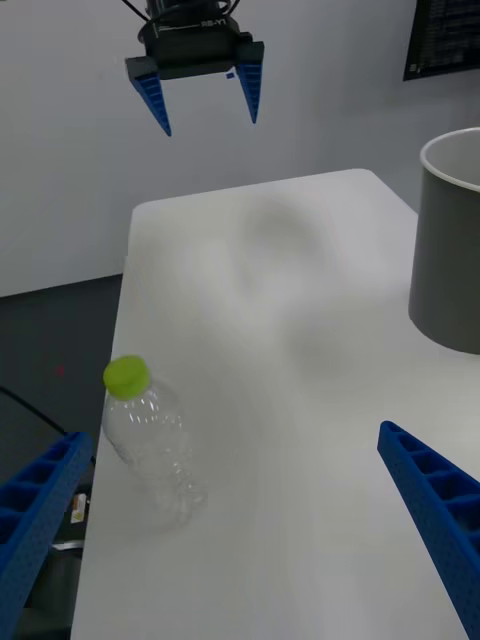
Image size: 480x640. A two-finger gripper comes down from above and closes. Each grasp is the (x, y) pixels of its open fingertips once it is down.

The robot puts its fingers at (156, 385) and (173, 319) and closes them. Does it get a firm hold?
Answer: No

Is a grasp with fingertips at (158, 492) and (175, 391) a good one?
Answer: No

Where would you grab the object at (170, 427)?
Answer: [[79, 403], [193, 407]]

